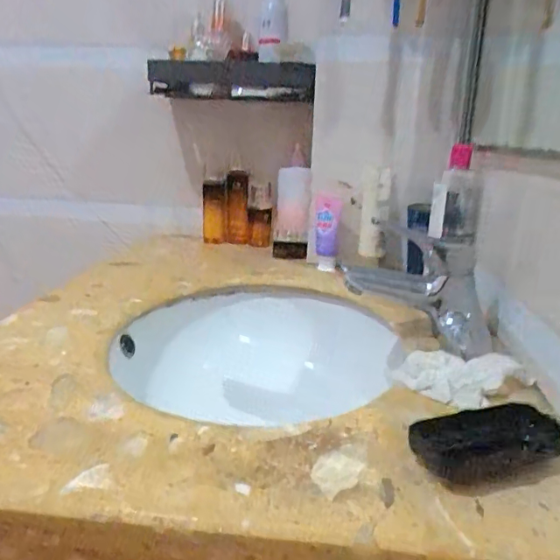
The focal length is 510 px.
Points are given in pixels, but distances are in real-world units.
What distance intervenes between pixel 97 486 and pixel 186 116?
29.22 inches

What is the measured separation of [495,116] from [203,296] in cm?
68.2

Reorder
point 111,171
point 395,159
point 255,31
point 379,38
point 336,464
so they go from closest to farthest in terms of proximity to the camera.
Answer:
point 336,464 < point 379,38 < point 255,31 < point 111,171 < point 395,159

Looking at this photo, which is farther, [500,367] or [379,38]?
[379,38]

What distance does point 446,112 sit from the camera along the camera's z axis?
1002 millimetres

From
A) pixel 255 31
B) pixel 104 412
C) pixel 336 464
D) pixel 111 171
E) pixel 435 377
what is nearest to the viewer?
pixel 336 464

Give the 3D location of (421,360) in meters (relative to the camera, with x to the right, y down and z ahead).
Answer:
(0.134, 0.077, 0.488)

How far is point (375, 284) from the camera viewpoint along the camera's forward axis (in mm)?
588

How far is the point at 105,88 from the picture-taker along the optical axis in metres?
0.977

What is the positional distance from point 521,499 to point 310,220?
609mm

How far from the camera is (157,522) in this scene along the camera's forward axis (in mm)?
310

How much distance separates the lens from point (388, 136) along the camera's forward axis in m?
1.133

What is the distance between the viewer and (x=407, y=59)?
801mm

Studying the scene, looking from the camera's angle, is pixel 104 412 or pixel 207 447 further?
pixel 104 412

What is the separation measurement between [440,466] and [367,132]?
3.007ft

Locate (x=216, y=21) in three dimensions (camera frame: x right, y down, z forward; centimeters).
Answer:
(-11.1, -45.2, 89.8)

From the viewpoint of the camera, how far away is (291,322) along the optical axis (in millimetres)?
781

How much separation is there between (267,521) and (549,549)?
163 mm

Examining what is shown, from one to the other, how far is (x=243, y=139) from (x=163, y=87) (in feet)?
0.548

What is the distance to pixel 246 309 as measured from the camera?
800mm

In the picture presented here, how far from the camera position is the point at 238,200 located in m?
1.004

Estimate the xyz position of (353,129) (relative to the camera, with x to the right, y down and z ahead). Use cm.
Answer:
(16.6, -34.1, 117.1)

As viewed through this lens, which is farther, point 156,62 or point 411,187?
point 411,187
